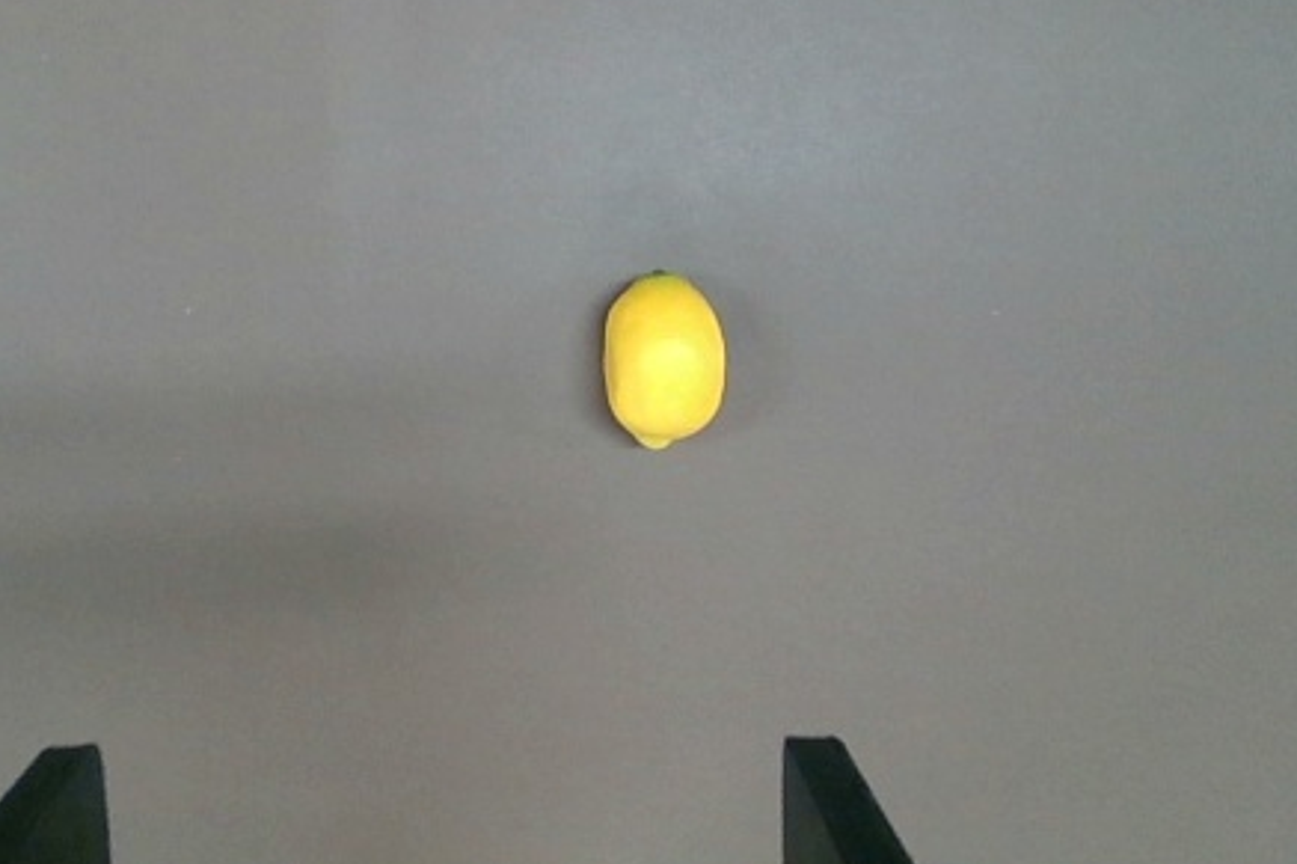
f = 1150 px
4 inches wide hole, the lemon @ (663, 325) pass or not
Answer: yes
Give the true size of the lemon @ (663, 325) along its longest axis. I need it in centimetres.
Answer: roughly 9.1 centimetres
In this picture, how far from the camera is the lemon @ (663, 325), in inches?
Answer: roughly 22.8 inches
